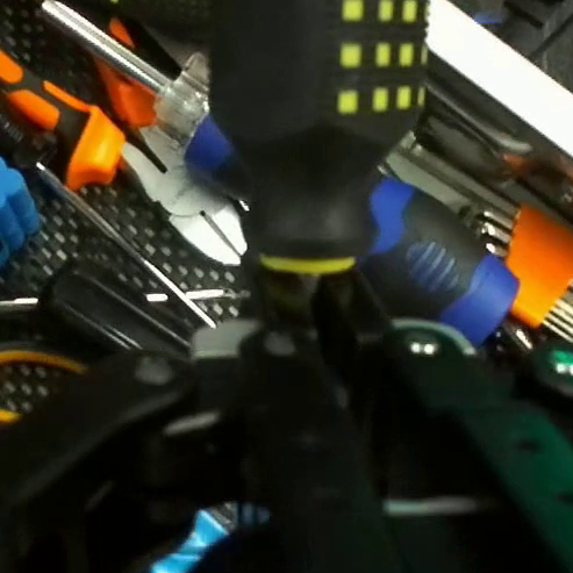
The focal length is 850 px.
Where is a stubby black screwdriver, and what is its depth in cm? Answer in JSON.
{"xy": [316, 62], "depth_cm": 13.8}
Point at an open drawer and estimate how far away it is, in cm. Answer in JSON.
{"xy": [550, 105], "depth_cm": 34.6}
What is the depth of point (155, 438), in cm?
11.5
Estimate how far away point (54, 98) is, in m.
0.360
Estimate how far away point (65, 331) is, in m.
0.335
